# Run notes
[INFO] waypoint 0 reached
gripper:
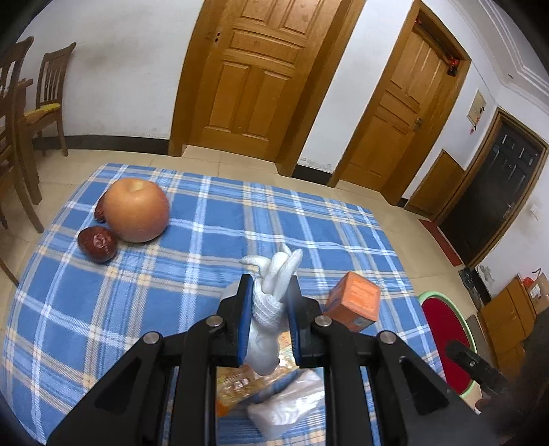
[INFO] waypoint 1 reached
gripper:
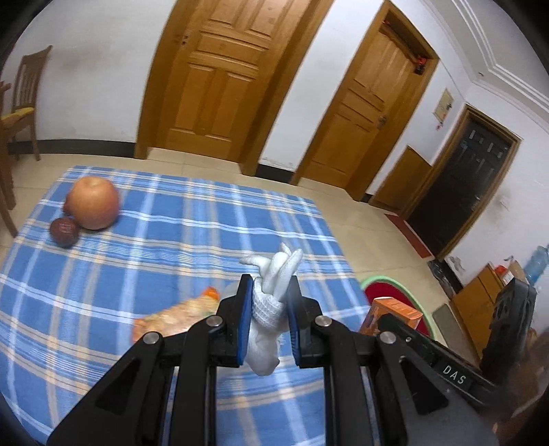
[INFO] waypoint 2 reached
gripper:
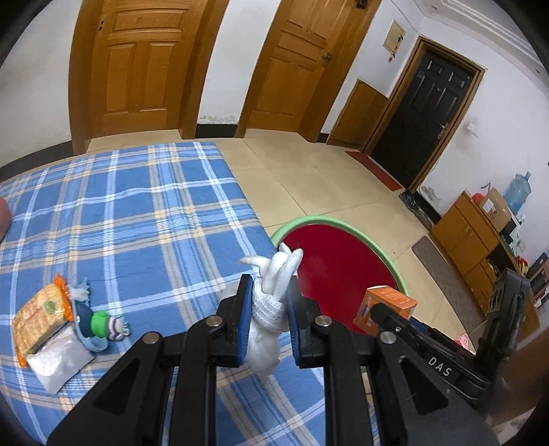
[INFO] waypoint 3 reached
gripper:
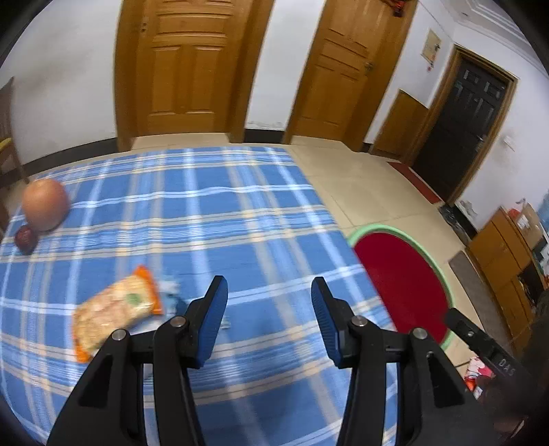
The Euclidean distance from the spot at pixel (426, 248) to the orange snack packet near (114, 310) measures 66.2 inches.
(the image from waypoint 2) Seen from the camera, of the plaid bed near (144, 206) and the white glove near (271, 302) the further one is the plaid bed.
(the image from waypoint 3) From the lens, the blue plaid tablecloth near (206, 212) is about 9.7 inches away.
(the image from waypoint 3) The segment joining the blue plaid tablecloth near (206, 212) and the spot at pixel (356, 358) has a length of 8.8 inches.
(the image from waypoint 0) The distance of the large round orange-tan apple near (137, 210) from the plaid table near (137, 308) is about 3.6 inches.
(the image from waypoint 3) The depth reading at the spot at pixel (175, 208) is 9.4 inches.
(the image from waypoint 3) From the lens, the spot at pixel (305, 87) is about 54.0 inches away.
